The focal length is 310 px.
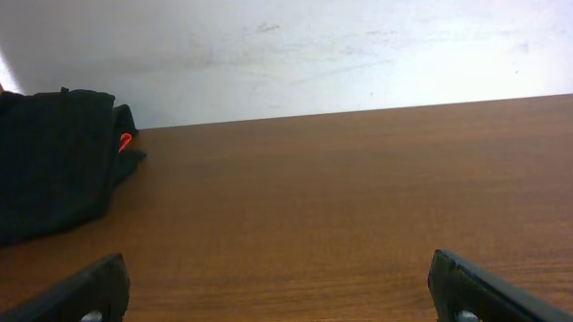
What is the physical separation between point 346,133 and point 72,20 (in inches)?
20.27

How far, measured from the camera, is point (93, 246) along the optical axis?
35.1cm

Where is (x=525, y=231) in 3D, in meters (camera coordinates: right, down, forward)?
(0.243, 0.072, 0.319)

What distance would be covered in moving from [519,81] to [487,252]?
1.456 feet

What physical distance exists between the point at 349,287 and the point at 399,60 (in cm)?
43.8

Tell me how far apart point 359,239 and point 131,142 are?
0.464m

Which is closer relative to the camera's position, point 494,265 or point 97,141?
point 494,265

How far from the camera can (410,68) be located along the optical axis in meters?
0.574

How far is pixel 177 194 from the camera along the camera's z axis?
0.428 m

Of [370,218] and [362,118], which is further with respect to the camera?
[362,118]

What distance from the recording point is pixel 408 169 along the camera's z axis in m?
0.432

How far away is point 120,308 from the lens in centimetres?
9.0

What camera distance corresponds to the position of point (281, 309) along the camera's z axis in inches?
10.55

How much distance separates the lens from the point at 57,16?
52.4cm

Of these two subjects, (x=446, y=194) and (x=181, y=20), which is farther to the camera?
(x=181, y=20)

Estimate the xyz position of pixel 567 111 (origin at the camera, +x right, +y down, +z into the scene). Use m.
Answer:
(0.481, -0.085, 0.535)

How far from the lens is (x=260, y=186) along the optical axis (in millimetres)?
427

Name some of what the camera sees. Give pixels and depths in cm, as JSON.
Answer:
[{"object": "white wall", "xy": [308, 42], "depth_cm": 55.0}]
